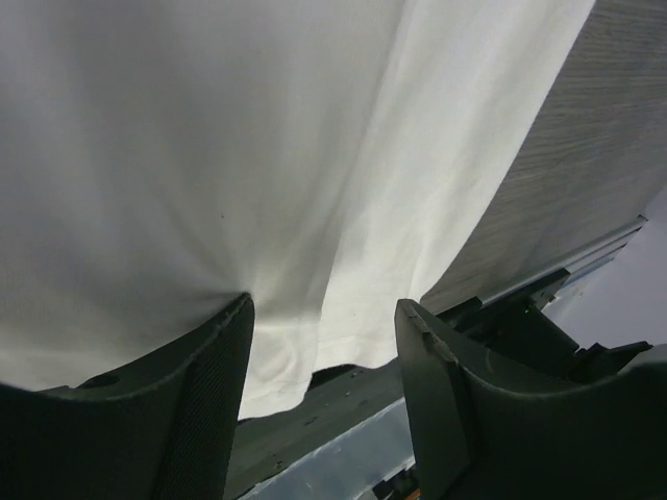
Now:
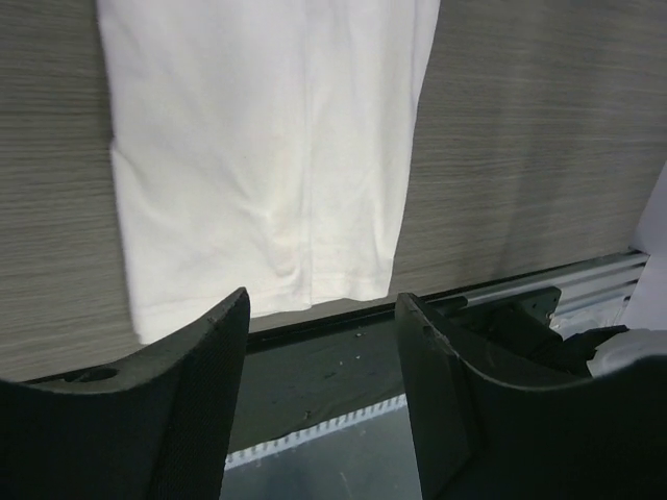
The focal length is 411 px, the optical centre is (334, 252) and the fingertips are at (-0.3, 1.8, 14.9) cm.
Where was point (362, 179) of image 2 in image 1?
[416, 206]
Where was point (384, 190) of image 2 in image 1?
[446, 218]
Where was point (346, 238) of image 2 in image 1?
[368, 293]
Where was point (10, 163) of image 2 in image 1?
out of view
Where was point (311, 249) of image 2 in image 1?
[317, 317]
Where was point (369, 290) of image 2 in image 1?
[388, 353]
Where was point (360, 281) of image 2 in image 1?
[377, 345]
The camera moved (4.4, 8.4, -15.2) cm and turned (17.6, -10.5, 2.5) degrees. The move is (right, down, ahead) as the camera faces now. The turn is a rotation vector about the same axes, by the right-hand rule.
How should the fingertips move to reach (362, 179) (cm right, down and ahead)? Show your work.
Match in image 1: (416, 206)
Lens distortion: small
Without the rotation = (416, 206) rotated by (-17.6, 10.5, -2.5) degrees = (501, 329)
Shift in y = 329 − 179 = 150 px
Pixels from centre = 329 − 252 = 77 px
Depth = (focal length × move down − pixels from centre × move ahead) / shift = (411 × 8.4 − 77 × (-15.2)) / 150 = (3452.4 − (-1170.4)) / 150 = 4622.8 / 150 = 30.8 cm
Right of the camera = (x − centre x) × depth / focal length = (362 − 334) × 30.8 / 411 = 2.1 cm
Down from the camera = (y − centre y) × depth / focal length = (179 − 252) × 30.8 / 411 = -5.5 cm
Offset = (right, down, depth) − fingertips = (2.1, -5.5, 30.8) − (-0.3, 1.8, 14.9) = (2.4, -7.3, 15.9) cm
Between the fingers? no
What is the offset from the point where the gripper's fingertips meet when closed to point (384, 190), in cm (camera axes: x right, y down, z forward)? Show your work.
Match in image 1: (446, 218)
Lens distortion: small
Without the rotation = (446, 218) rotated by (-17.6, 10.5, -2.5) degrees = (537, 341)
Shift in x = 537 − 384 = 153 px
Pixels from centre = 537 − 334 = 203 px
Depth = (focal length × move right − pixels from centre × move ahead) / shift = (411 × 4.4 − 203 × (-15.2)) / 153 = (1808.4 − (-3085.6)) / 153 = 4894 / 153 = 32.0 cm
Right of the camera = (x − centre x) × depth / focal length = (384 − 334) × 32.0 / 411 = 3.9 cm
Down from the camera = (y − centre y) × depth / focal length = (190 − 252) × 32.0 / 411 = -4.8 cm
Offset = (right, down, depth) − fingertips = (3.9, -4.8, 32.0) − (-0.3, 1.8, 14.9) = (4.2, -6.6, 17.1) cm
Between the fingers? no
